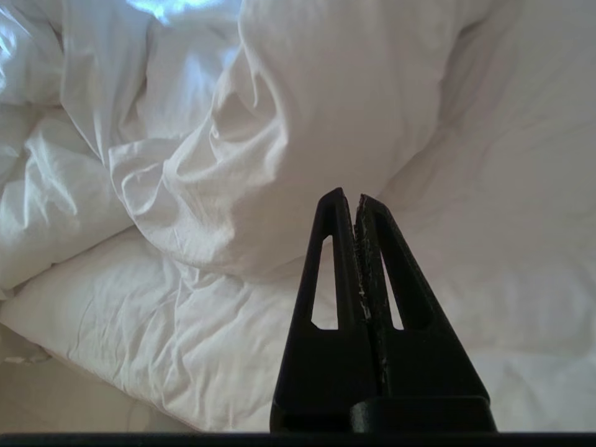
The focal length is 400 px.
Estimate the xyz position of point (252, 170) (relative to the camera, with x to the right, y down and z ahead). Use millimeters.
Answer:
(-40, -47, 363)

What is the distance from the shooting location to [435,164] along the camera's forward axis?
468 millimetres

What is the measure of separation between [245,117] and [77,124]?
0.920 ft

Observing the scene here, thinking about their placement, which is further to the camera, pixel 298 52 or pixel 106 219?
pixel 106 219

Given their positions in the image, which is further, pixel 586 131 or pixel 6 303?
pixel 6 303

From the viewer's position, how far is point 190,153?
41.4 cm

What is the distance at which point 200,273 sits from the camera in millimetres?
521

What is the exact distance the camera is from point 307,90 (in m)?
0.333

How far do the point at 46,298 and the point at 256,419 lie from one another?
38.5cm

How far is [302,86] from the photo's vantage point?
33.2 centimetres

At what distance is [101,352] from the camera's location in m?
0.548

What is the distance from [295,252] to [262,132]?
13.0 cm

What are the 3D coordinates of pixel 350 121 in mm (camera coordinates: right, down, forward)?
(45, -88, 345)

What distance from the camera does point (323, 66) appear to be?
335mm

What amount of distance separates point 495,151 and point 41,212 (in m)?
0.575

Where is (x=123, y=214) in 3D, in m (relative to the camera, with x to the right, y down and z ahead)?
(-0.234, -0.012, 0.562)

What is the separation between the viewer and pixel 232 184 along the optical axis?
37.3cm

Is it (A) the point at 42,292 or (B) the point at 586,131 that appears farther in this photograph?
(A) the point at 42,292

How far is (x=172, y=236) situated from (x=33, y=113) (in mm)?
281

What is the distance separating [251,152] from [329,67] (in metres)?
0.099

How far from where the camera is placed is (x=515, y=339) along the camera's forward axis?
35.4 centimetres
